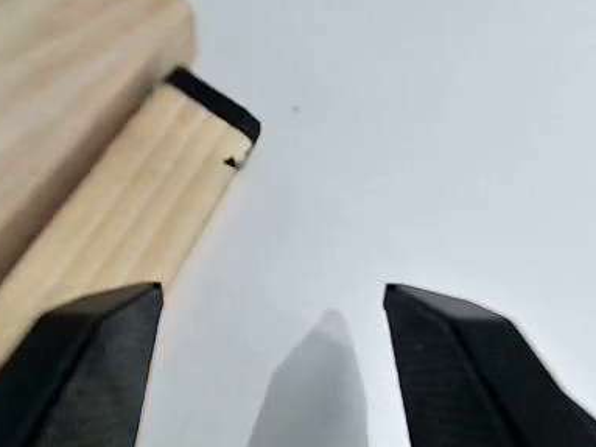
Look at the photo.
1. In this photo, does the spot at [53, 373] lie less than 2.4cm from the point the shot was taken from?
no
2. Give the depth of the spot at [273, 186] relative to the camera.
13.0cm.
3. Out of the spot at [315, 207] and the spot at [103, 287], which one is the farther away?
That would be the spot at [315, 207].
